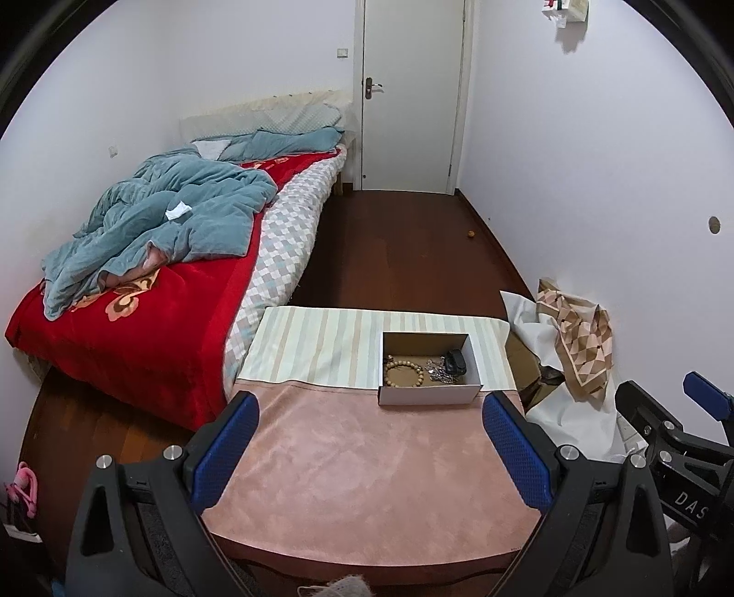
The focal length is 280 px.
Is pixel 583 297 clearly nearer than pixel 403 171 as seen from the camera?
Yes

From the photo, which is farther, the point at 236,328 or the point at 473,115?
the point at 473,115

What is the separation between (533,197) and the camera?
3.917 ft

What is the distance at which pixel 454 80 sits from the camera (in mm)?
1628

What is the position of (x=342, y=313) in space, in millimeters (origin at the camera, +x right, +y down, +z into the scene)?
(-62, 3, 658)

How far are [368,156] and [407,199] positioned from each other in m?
0.51

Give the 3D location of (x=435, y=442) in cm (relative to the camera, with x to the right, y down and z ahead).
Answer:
(11.6, 22.6, 44.3)

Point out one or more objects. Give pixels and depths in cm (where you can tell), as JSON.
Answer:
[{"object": "chain", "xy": [439, 372]}, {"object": "bracelet", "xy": [403, 373]}, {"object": "crumpled blue quilt", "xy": [174, 216], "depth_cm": 73.6}, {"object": "bed", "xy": [128, 331], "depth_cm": 51.3}, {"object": "bench", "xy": [367, 459], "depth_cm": 42.0}, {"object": "small open box", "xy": [429, 395], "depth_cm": 46.6}]

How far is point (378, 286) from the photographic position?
142.4 cm

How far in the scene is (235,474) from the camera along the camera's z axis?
37.7 centimetres

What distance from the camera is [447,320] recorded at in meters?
0.65

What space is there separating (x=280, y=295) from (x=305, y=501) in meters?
0.51

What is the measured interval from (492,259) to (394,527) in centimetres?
166.2

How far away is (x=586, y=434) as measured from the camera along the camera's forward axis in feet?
2.11

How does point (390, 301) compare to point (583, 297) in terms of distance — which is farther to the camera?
point (390, 301)

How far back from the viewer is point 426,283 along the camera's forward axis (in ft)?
4.80

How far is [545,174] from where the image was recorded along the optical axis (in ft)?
3.43

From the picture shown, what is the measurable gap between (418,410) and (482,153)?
1.98 meters
